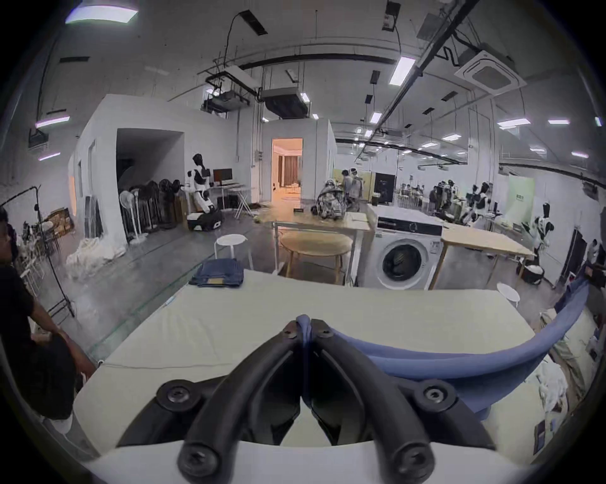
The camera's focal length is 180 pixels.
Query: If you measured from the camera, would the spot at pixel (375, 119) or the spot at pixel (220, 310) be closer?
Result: The spot at pixel (220, 310).
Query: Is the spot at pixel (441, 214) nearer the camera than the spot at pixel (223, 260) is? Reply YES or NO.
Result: NO.
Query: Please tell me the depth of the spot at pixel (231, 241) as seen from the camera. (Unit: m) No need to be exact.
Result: 1.7 m.
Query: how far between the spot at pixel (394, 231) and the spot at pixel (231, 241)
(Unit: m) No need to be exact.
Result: 1.5 m.
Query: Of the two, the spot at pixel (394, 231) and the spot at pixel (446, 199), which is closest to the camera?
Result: The spot at pixel (394, 231).
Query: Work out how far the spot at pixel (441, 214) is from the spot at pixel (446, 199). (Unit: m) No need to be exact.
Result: 0.6 m.
